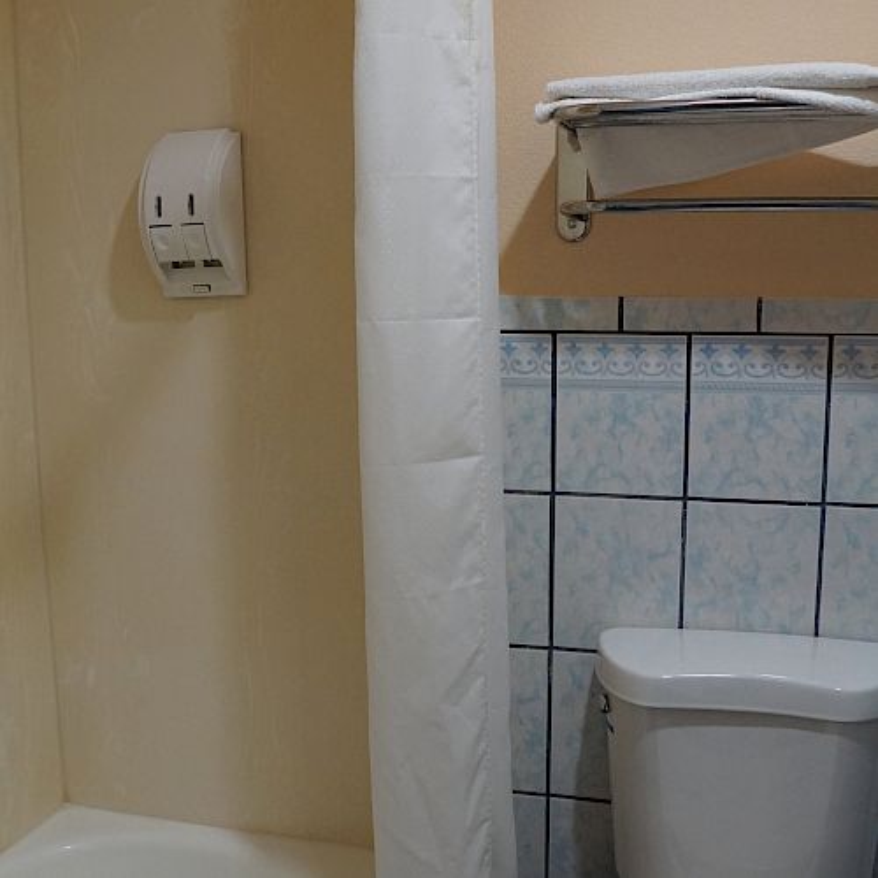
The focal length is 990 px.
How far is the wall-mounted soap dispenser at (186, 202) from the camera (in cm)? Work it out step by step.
Edges: (188, 131), (195, 298)
Actual size ≈ 22.1 cm
Size in the image = sqrt((195 - 188)^2 + (298 - 131)^2) = 167 px
Depth = focal length * actual size / size in the image = 990 * 22.1 / 167 = 131.0 cm
